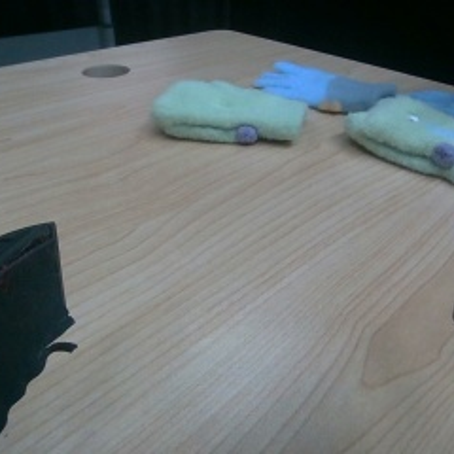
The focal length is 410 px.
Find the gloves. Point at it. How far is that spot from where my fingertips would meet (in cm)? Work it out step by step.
Where the fingertips would meet: at (256, 254), depth ≈ 11.4 cm
Gloves: at (227, 112), depth ≈ 29.3 cm
Forward = object depth − fingertip depth = 29.3 − 11.4 = 17.9 cm
Right of the fingertips ≈ -0.5 cm
Down from the fingertips ≈ -8.9 cm
Distance = √(forward² + right² + down²) = √(17.9² + (-0.5)² + (-8.9)²) = 20.0 cm
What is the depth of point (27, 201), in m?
0.23
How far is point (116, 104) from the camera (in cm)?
35.8
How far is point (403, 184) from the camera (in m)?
0.26
